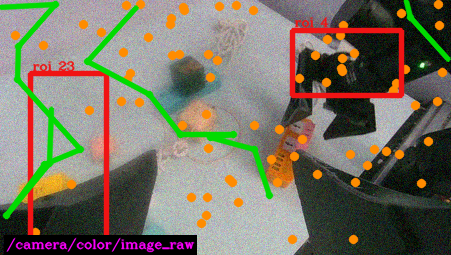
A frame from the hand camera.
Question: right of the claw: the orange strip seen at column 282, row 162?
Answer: Yes

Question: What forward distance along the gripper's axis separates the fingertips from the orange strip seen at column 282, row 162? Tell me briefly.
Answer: 14.6 cm more.

